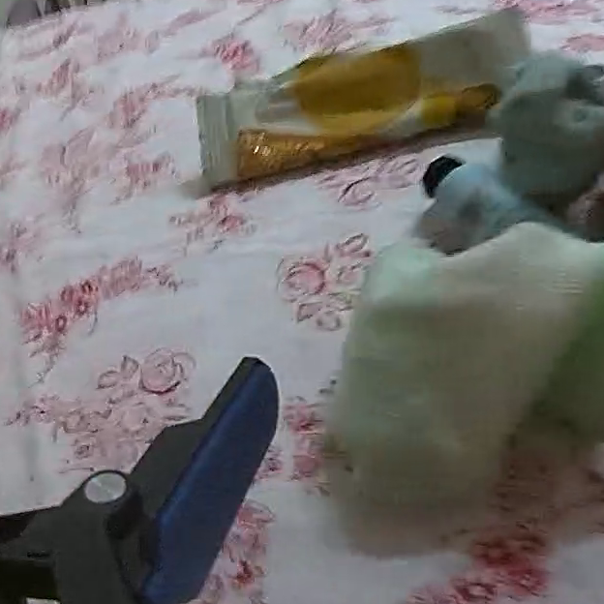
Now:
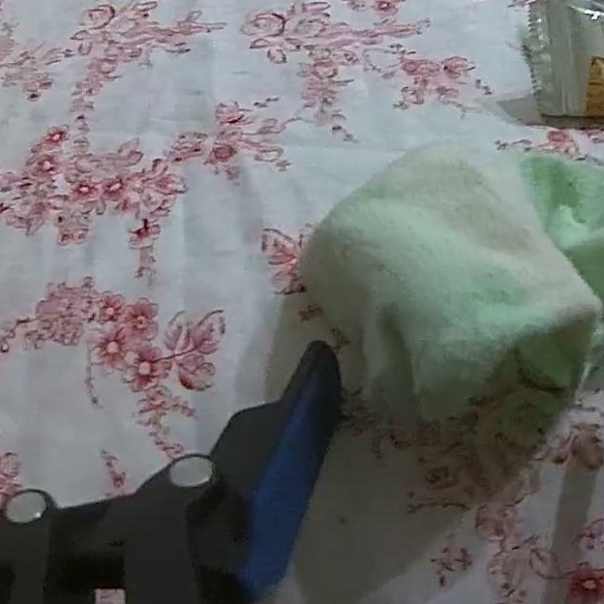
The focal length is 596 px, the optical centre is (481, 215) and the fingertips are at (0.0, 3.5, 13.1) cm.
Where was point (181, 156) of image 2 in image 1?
out of view
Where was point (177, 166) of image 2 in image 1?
out of view
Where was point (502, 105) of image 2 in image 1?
[182, 186]
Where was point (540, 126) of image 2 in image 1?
[205, 197]
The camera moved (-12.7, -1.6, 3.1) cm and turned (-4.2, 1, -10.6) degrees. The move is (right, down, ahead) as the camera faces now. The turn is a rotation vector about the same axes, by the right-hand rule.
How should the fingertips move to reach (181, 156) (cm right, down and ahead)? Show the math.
Same point in image 1: out of view, so can't triangulate
Depth ≈ 15.5 cm
Right of the camera ≈ -8.6 cm
Down from the camera ≈ -1.7 cm
Offset = (right, down, depth) - fingertips = (-8.6, -1.7, 15.5) - (0.0, 3.5, 13.1) = (-8.6, -5.2, 2.4) cm
Between the fingers? no
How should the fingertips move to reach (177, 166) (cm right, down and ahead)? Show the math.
Same point in image 1: out of view, so can't triangulate
Depth ≈ 15.3 cm
Right of the camera ≈ -8.6 cm
Down from the camera ≈ -1.4 cm
Offset = (right, down, depth) - fingertips = (-8.6, -1.4, 15.3) - (0.0, 3.5, 13.1) = (-8.6, -4.9, 2.2) cm
Between the fingers? no
